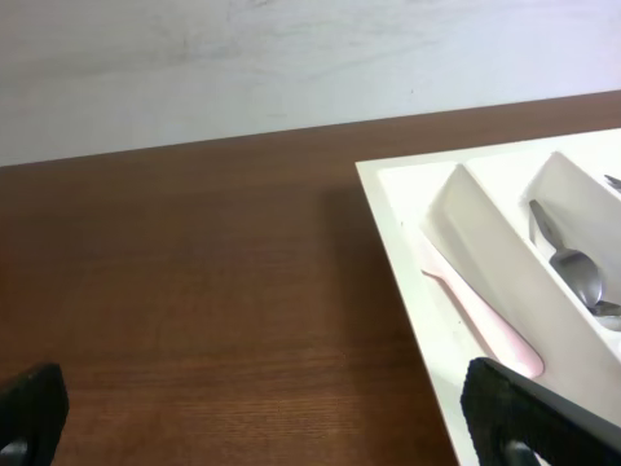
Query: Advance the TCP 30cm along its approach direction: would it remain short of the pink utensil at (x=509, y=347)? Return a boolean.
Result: False
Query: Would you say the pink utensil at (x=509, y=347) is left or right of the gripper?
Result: Right.
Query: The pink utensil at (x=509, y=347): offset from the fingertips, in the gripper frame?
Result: Right 15.7cm, down 11.3cm and forward 14.0cm.
